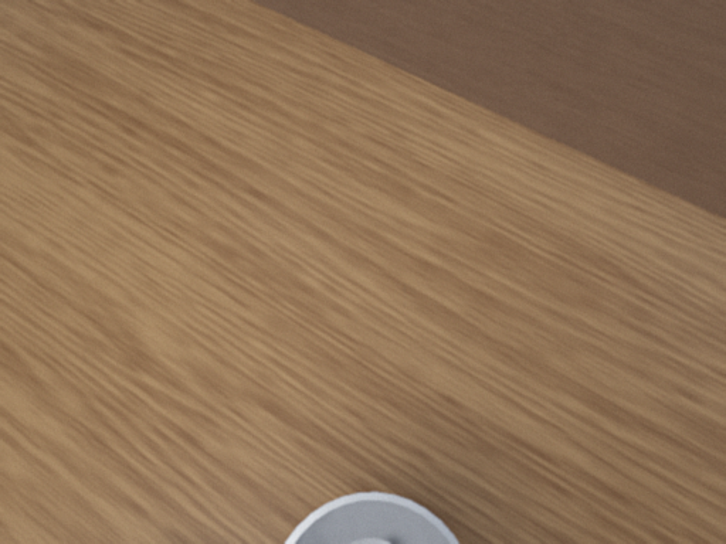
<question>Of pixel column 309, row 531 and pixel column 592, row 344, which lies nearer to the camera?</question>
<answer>pixel column 309, row 531</answer>
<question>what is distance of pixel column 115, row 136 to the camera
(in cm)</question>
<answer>about 45.9 cm</answer>
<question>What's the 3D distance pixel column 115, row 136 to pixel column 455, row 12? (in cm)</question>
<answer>about 167.7 cm</answer>
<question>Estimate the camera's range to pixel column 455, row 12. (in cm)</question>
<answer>about 186.7 cm</answer>
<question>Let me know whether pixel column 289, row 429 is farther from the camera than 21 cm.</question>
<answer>yes</answer>
